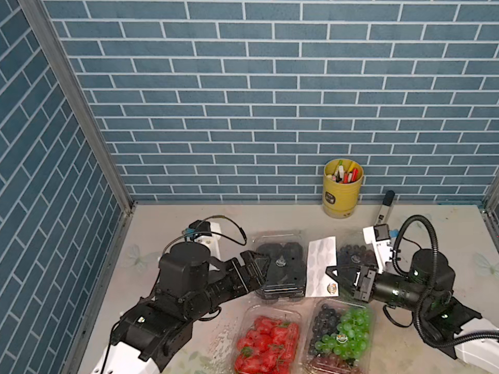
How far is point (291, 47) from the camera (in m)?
0.890
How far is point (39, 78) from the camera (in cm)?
85.6
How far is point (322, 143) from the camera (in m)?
1.100
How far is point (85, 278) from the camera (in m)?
1.049
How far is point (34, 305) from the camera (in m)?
0.831
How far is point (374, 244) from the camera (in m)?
0.709
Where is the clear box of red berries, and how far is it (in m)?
(265, 344), 0.870 m
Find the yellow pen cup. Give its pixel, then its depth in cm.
(343, 182), 109.4 cm
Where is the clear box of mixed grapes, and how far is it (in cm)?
(340, 336), 85.1 cm
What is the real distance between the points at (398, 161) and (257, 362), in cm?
70.9
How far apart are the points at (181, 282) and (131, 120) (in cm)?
70.3
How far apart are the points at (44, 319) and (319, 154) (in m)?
0.818
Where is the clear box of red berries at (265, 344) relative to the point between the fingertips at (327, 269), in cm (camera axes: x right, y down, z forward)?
-13.1, 18.1, 11.4
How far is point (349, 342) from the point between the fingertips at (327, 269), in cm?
20.3
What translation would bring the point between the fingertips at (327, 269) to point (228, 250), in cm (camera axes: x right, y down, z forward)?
-17.6, -4.1, -10.8
